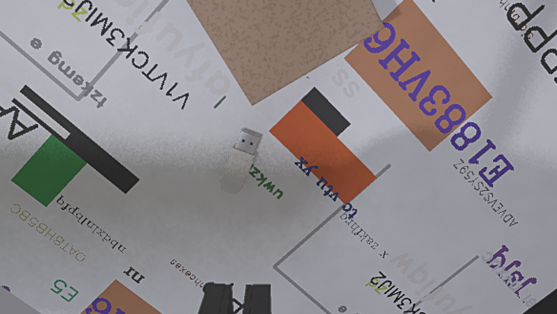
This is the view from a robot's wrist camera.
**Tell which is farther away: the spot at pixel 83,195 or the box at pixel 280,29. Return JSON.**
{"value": "spot at pixel 83,195"}

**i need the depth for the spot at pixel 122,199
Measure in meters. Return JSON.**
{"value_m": 0.289}

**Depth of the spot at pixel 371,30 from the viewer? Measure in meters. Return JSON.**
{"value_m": 0.213}

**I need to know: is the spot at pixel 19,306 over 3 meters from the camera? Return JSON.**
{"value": false}

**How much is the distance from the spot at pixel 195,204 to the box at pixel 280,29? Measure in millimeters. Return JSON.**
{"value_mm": 134}

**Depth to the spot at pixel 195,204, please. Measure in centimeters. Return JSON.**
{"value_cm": 29.1}

